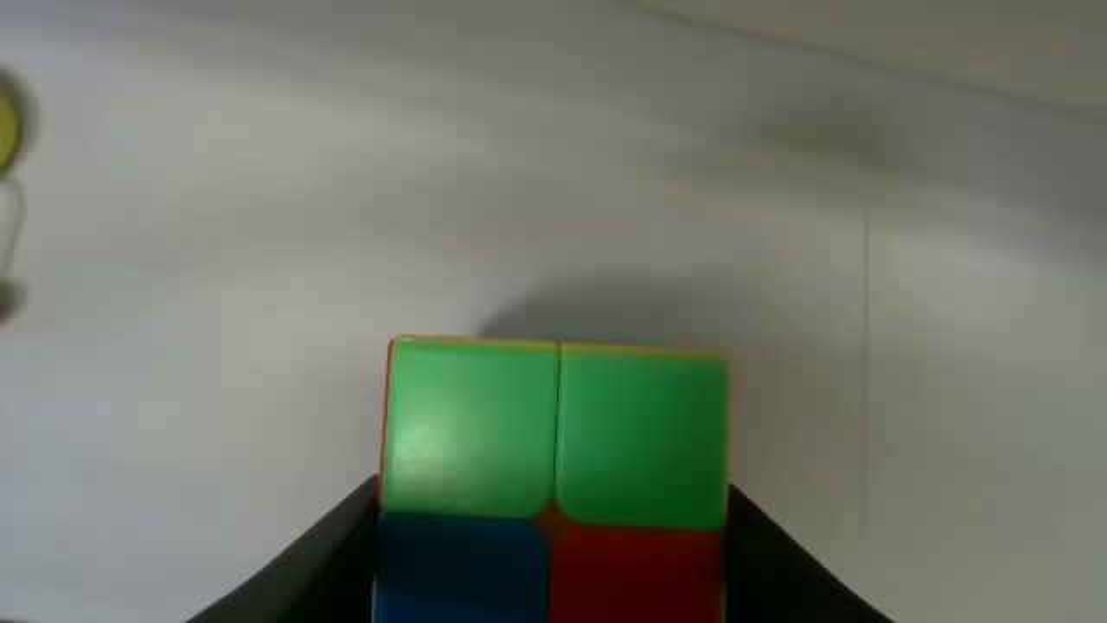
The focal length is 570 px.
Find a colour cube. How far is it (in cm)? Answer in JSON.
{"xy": [556, 443], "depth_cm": 8.7}
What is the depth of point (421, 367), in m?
0.089
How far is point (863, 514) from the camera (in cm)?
15.5
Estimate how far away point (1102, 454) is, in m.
0.168
